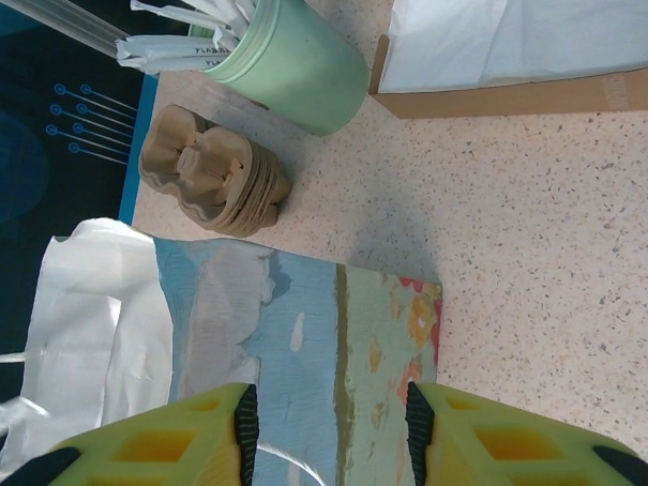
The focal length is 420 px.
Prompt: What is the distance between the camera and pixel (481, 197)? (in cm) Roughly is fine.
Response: Somewhere near 35 cm.

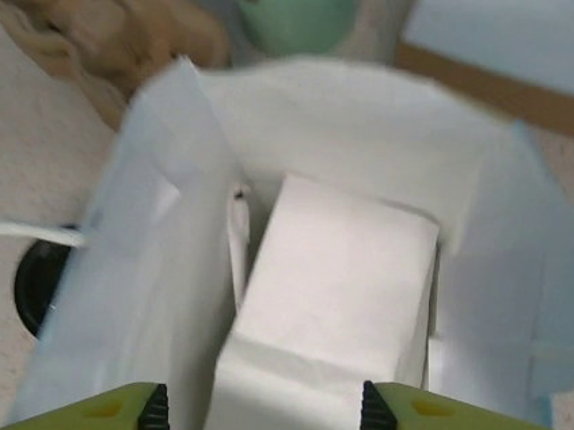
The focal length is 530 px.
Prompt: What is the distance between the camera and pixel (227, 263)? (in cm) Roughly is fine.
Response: Somewhere near 30 cm.

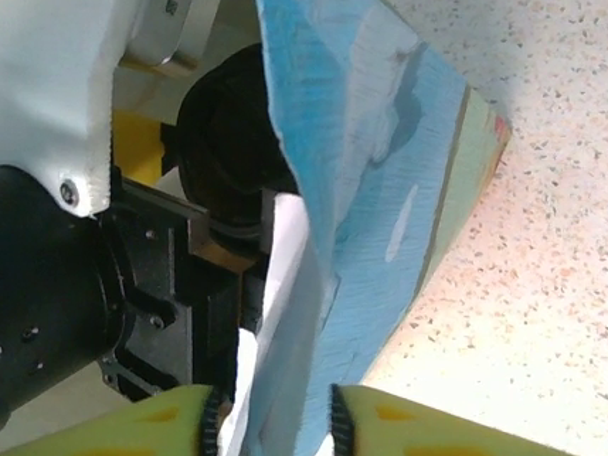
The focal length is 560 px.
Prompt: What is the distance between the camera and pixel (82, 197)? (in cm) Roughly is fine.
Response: Somewhere near 12 cm.

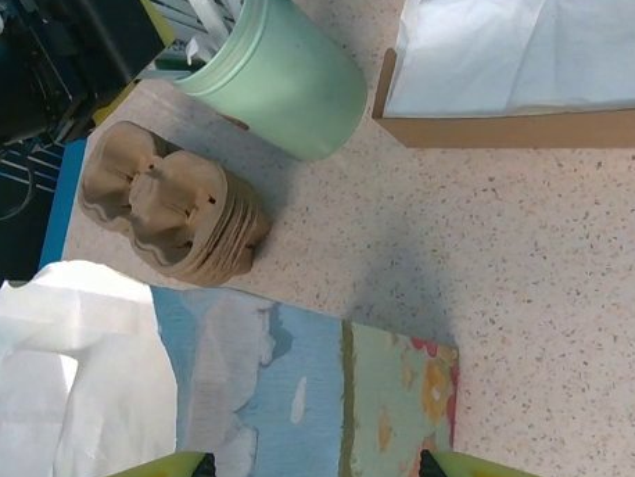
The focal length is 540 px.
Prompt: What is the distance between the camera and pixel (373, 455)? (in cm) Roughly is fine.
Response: Somewhere near 28 cm.

